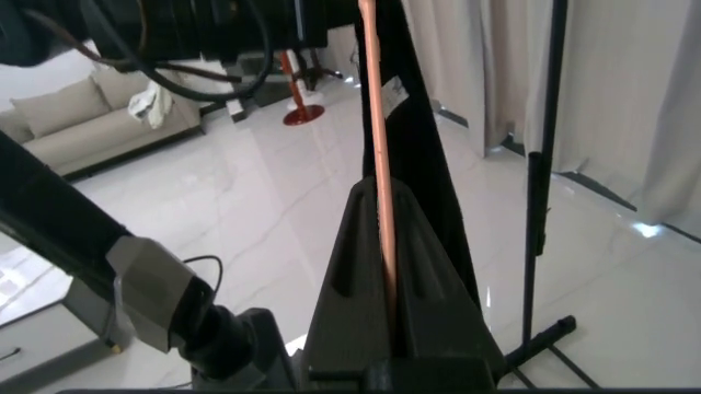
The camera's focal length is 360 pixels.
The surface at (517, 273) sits 134 centimeters from the camera.
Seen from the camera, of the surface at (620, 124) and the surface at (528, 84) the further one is the surface at (528, 84).
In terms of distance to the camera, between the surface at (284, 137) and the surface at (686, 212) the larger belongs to the surface at (284, 137).
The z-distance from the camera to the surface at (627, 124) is 131 centimeters.
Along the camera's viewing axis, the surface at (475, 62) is 176 centimeters out.
